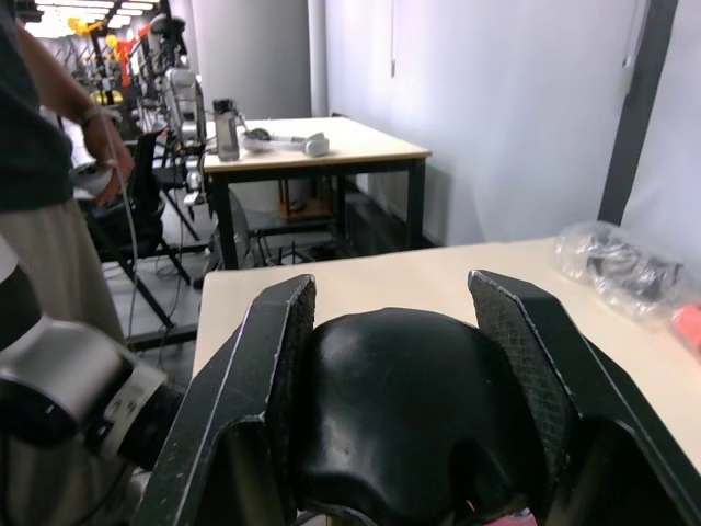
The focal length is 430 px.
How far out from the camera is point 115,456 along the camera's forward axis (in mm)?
292

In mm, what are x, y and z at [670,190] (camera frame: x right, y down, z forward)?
(648, -142, 836)

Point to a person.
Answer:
(44, 164)

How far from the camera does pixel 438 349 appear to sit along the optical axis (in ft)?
0.246

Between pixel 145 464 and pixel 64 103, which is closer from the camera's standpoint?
pixel 145 464

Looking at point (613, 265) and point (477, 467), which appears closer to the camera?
point (477, 467)

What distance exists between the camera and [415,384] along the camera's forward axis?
6.9 cm

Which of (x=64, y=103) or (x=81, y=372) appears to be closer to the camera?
(x=81, y=372)

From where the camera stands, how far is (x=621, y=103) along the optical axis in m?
0.929

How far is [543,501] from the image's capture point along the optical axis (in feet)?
0.206

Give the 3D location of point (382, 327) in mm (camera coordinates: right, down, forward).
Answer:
(7, 12, 80)

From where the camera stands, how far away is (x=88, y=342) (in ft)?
1.008

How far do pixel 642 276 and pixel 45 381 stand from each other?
75.0cm

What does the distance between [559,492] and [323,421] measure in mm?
36

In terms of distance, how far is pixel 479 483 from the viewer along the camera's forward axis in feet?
0.197

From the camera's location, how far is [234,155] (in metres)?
1.527

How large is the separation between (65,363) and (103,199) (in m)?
0.637
